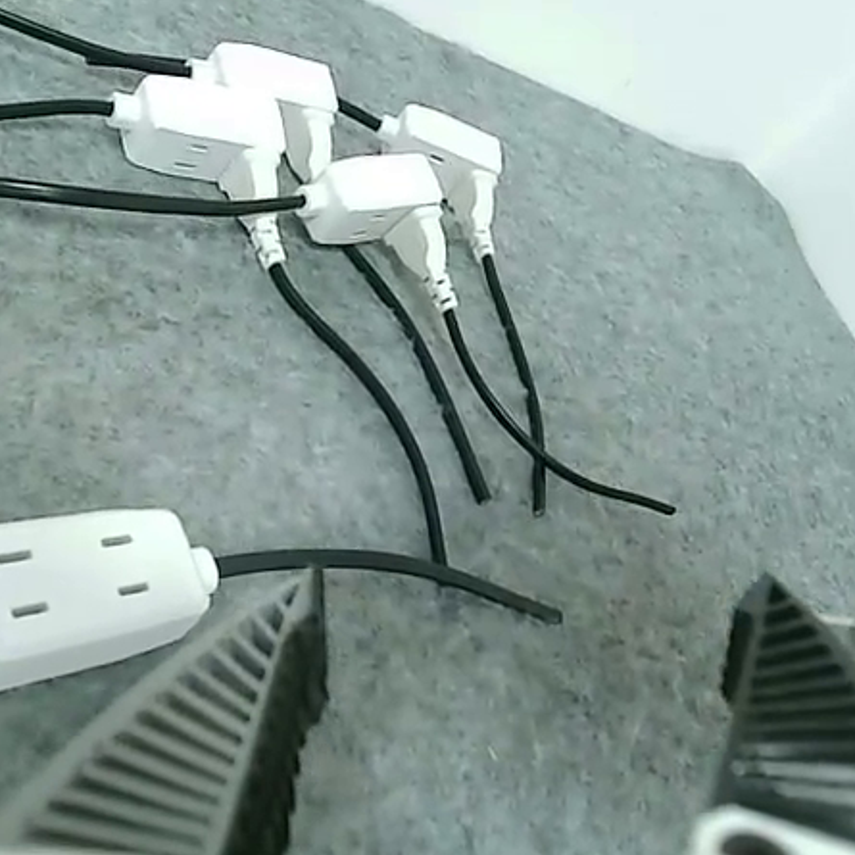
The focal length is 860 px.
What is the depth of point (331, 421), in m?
0.283
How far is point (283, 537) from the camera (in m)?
0.247
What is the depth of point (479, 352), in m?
0.356
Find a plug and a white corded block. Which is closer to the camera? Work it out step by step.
Plug: pixel (296, 83), depth ≈ 32.6 cm
White corded block: pixel (75, 592), depth ≈ 18.3 cm
Comparison: 18.3 < 32.6
Answer: white corded block
